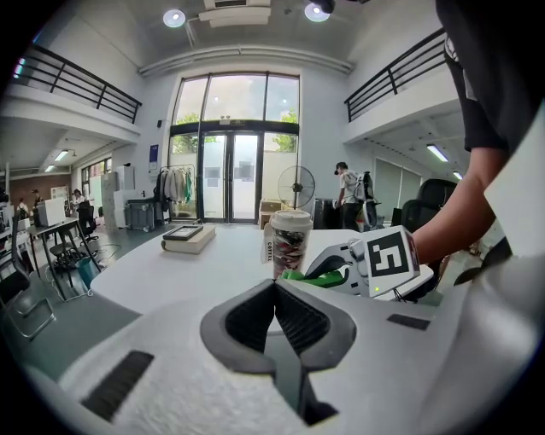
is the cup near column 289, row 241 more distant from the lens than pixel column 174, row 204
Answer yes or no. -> No.
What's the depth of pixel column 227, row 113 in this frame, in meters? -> 2.779 m.
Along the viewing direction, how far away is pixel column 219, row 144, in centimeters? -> 297.2 cm.
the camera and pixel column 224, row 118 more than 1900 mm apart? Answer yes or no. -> Yes.
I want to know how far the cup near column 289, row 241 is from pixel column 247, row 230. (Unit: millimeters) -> 522 mm.
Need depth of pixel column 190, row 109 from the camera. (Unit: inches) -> 103.7 in.
